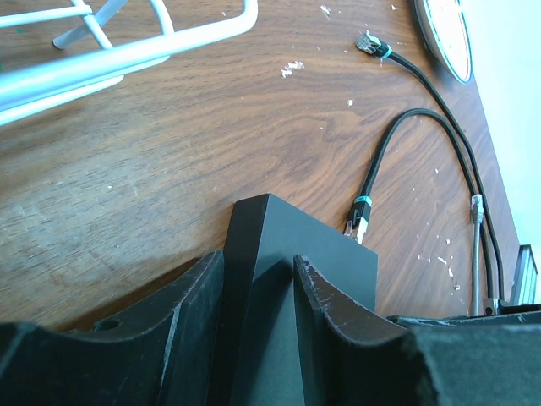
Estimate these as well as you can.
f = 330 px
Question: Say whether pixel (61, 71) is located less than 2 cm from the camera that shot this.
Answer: no

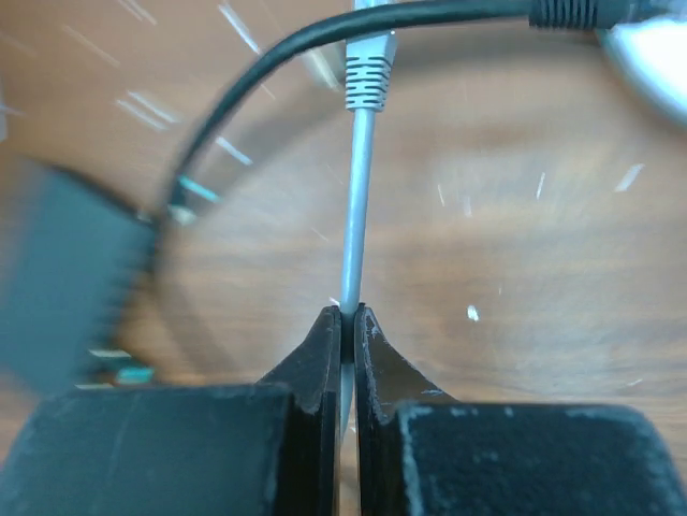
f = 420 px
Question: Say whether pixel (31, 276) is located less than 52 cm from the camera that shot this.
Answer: yes

